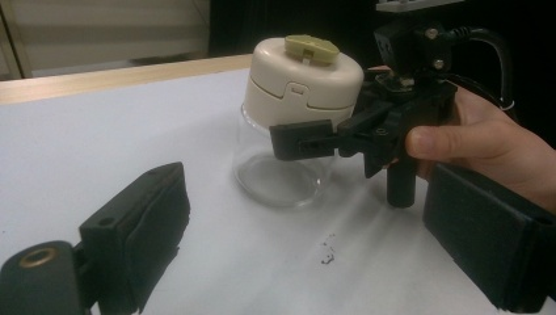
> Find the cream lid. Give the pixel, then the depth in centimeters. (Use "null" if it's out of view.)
column 302, row 72, 16.8 cm
